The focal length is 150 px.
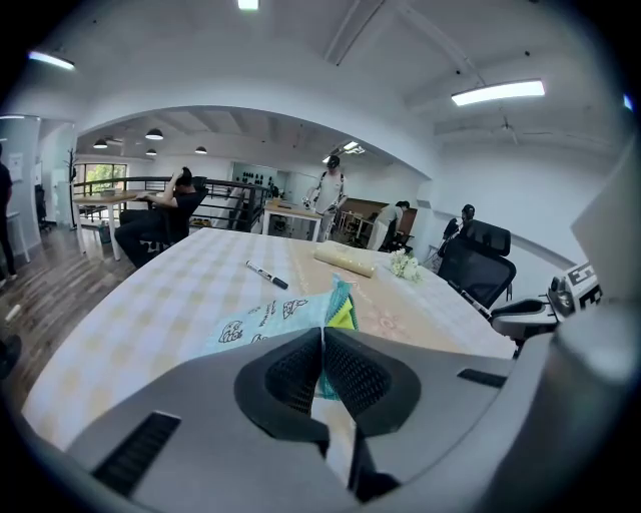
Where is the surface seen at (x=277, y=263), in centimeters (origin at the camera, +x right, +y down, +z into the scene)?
(-13.3, 2.3, 46.9)

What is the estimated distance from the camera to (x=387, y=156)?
2.611 meters

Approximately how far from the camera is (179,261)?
1.075 ft

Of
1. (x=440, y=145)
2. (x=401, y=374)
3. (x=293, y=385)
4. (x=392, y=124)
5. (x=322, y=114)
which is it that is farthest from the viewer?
(x=440, y=145)

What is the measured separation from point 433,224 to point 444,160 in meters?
1.582

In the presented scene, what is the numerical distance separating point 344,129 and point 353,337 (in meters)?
2.996

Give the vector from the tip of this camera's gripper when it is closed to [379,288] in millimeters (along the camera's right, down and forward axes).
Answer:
(181, 50, 352)

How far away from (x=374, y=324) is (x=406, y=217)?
4.264m

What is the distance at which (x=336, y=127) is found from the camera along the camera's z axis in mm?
2065

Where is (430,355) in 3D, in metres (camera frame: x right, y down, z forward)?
(0.052, 0.047, 0.055)

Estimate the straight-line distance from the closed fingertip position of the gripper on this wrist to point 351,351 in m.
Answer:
0.036

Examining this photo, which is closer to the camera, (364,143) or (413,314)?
(413,314)

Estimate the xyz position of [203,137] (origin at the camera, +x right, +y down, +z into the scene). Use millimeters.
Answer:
(-3890, -3960, 3533)

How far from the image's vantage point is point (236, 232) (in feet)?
2.086

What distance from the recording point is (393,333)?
0.281m

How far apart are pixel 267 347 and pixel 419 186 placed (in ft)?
14.841

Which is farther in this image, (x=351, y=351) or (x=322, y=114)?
(x=322, y=114)

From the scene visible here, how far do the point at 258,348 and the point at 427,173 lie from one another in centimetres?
409.3

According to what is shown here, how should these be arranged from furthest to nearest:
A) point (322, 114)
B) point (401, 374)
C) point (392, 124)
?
point (392, 124) → point (322, 114) → point (401, 374)

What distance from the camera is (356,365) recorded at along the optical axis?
6.9 cm

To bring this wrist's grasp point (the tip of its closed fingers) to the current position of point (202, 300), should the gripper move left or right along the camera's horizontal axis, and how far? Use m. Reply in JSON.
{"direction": "left", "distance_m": 0.234}

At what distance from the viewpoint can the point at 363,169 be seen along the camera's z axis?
5221 mm

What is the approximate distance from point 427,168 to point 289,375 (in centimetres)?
410.7

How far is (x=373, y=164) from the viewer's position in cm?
474.4

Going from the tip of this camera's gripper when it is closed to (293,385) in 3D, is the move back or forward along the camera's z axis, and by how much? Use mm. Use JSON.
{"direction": "back", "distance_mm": 41}

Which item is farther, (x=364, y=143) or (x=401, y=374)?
(x=364, y=143)

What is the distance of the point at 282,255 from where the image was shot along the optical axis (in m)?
0.526
